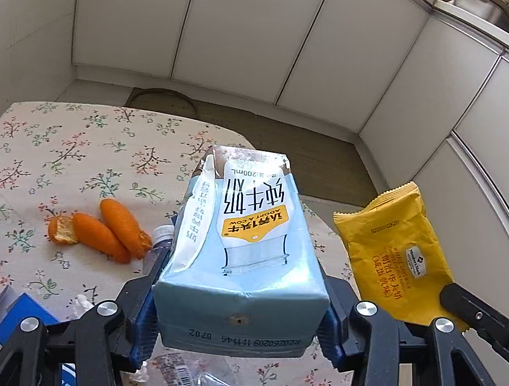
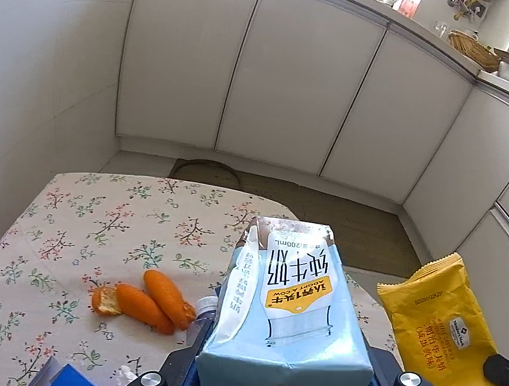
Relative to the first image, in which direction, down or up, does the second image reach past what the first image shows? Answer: up
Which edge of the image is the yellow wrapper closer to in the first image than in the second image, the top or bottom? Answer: top
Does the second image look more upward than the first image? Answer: yes
